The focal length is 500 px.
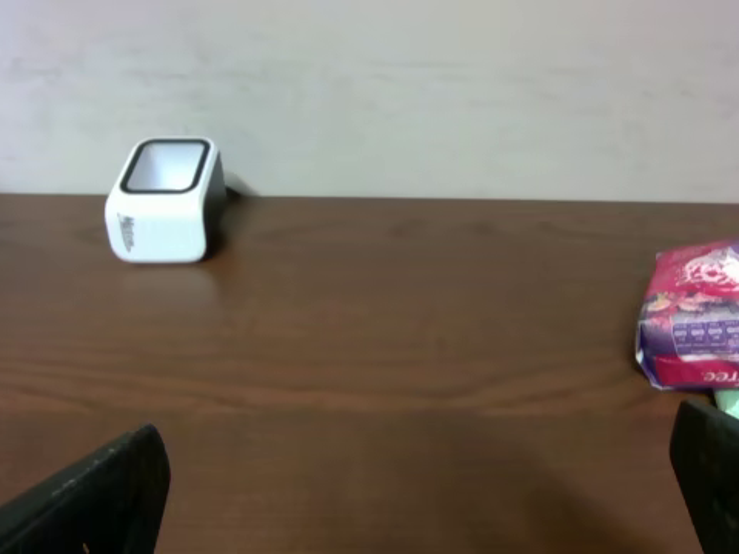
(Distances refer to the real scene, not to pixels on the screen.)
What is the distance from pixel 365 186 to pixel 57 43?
0.35m

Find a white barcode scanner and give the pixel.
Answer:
(163,200)

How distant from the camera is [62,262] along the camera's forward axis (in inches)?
19.45

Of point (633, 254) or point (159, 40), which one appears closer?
point (633, 254)

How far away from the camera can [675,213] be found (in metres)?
0.56

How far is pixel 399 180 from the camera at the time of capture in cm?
59.2

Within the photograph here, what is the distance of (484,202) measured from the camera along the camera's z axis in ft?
1.97

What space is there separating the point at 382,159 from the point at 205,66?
0.21 metres

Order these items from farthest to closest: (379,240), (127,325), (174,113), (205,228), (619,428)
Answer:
(174,113) → (379,240) → (205,228) → (127,325) → (619,428)

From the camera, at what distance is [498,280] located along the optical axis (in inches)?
17.75

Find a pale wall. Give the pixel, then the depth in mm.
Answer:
(410, 77), 527 mm

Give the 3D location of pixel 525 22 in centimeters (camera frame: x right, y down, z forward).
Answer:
(15.9, -25.8, 49.2)

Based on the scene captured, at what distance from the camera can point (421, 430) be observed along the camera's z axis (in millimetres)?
309

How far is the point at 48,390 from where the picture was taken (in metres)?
0.35

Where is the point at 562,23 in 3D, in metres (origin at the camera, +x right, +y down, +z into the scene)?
(0.197, -0.258, 0.491)

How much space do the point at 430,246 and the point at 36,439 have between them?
35.1 cm

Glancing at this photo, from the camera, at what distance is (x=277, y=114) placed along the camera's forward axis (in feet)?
1.83

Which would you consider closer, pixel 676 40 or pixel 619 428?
pixel 619 428

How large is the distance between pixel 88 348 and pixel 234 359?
0.366 feet
